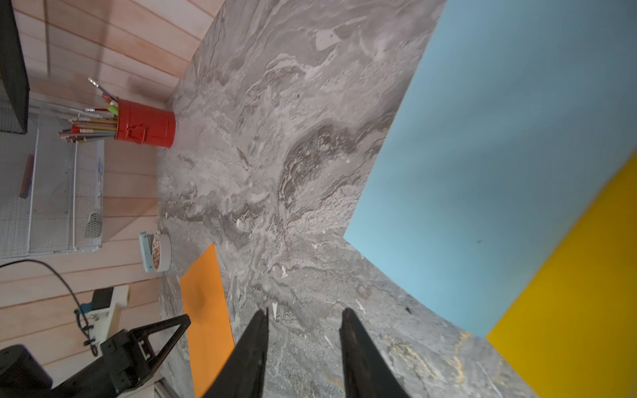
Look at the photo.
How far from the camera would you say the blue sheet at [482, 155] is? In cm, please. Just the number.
14.4
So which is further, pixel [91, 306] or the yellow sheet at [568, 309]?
pixel [91, 306]
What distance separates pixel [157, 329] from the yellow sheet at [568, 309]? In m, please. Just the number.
0.450
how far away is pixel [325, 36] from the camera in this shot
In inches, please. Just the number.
9.5
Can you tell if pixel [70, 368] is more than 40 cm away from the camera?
Yes
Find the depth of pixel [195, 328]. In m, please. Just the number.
0.460
